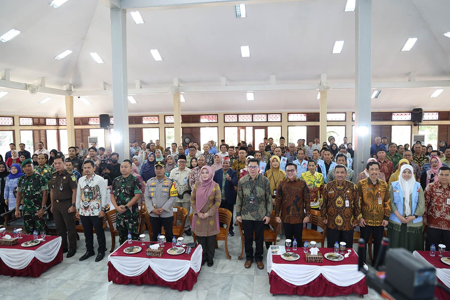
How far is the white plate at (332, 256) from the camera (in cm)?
351.6
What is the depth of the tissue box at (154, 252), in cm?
367.6
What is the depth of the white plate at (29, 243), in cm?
409.0
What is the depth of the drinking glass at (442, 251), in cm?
346.8
